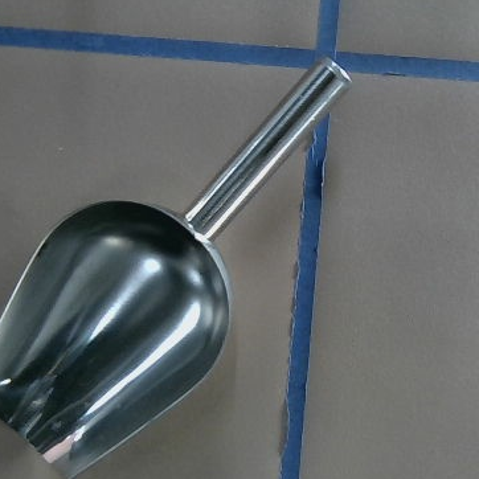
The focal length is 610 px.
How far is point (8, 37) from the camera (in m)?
0.320
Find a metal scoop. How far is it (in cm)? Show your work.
Location: (113, 323)
Edge pixels: (16, 431), (337, 66)
Span in pixels = √((337 − 16)² + (431 − 66)²) = 486 px
Physical span ≈ 23.3 cm
Depth = focal length × physical span ÷ span in pixels = 610 × 23.3 ÷ 486 = 29.2 cm
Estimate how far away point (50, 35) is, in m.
0.319
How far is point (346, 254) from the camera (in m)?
0.320
